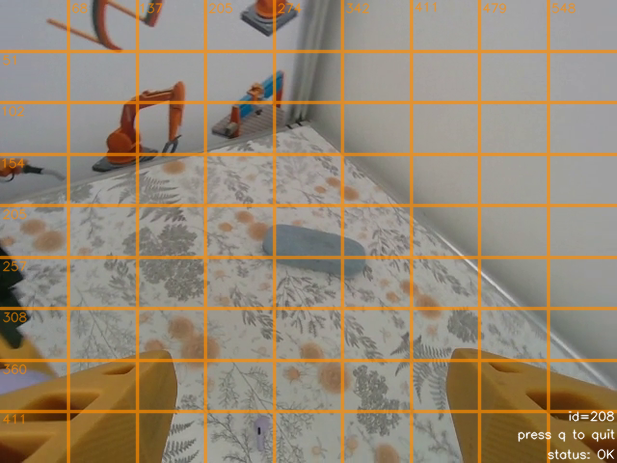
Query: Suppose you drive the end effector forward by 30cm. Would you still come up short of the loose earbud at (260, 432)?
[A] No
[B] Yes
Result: A
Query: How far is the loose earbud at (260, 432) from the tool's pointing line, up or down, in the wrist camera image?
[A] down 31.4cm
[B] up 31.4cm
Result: A
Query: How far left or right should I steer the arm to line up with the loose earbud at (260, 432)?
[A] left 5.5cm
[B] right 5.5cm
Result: A
